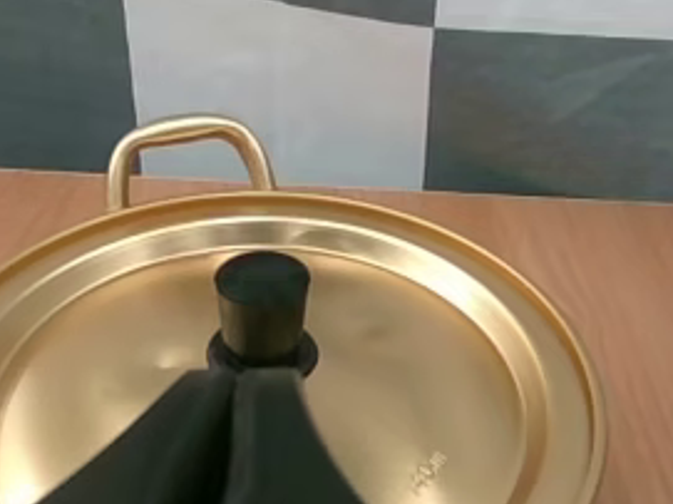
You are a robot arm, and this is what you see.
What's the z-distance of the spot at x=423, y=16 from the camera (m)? It's about 0.443 metres away.
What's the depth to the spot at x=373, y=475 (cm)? Depth: 22.7 centimetres.
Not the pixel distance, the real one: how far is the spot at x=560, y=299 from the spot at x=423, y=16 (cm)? 14.7 centimetres
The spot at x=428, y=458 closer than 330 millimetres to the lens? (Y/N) Y
